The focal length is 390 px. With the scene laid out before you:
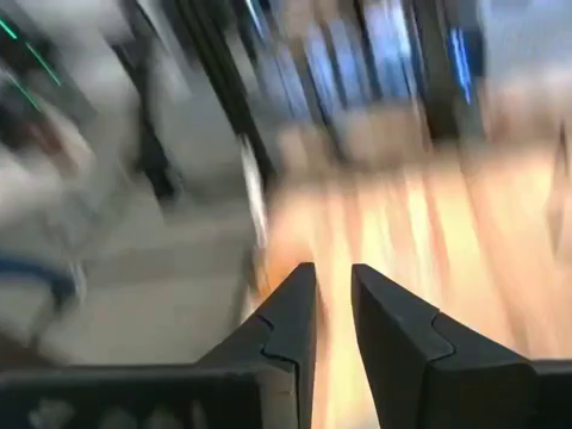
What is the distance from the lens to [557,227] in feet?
1.720

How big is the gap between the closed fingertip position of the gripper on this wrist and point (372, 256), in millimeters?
511

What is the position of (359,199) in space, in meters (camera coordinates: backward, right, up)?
(-0.704, 0.134, 0.027)

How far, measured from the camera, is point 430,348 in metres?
0.062

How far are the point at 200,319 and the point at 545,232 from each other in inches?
60.44

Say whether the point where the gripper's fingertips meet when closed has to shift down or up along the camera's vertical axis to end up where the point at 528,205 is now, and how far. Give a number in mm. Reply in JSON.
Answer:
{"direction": "up", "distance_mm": 32}

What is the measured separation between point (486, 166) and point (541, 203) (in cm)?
11.8

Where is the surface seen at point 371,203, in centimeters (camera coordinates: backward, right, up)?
(-68.8, 15.2, 2.0)

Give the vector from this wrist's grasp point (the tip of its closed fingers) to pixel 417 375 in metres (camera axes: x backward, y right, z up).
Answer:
(0.043, 0.006, -0.009)

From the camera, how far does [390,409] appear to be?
0.078m

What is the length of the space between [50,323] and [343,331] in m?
2.135

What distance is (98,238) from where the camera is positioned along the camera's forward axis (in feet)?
8.429

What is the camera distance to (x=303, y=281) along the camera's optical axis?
91 millimetres

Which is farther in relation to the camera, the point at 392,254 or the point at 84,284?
the point at 84,284

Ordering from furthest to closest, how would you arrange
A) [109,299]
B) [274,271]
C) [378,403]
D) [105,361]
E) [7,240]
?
[7,240]
[109,299]
[105,361]
[274,271]
[378,403]

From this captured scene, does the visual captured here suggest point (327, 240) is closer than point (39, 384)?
No

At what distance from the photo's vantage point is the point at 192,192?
0.885 meters

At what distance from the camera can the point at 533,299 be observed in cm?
46.7

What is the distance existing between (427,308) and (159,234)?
2.433 meters

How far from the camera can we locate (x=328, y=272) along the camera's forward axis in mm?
612

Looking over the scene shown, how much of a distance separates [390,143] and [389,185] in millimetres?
100

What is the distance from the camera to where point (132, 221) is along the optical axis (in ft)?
8.474

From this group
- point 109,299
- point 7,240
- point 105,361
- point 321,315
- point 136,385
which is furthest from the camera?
point 7,240

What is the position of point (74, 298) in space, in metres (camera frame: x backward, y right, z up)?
(-2.206, -1.174, -0.468)

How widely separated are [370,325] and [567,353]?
45.4 cm

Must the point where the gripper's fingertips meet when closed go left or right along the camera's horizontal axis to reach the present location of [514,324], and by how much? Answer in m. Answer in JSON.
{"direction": "right", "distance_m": 0.261}

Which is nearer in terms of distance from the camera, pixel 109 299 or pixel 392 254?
pixel 392 254
